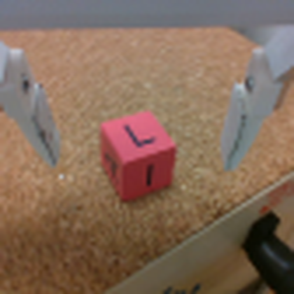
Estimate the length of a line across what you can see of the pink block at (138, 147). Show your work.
True span ≈ 4.8 cm
Opposite edges: (138, 113), (138, 194)
Span in the image = 194 − 113 = 81 px
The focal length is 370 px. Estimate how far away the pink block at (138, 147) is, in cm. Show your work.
Depth = focal length × true span ÷ span in the image = 370 × 4.8 ÷ 81 = 21.9 cm
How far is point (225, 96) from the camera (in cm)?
30.0
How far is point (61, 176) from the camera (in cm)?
23.3
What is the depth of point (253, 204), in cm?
23.7
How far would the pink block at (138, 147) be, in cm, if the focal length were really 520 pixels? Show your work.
Depth = focal length × true span ÷ span in the image = 520 × 4.8 ÷ 81 = 30.8 cm
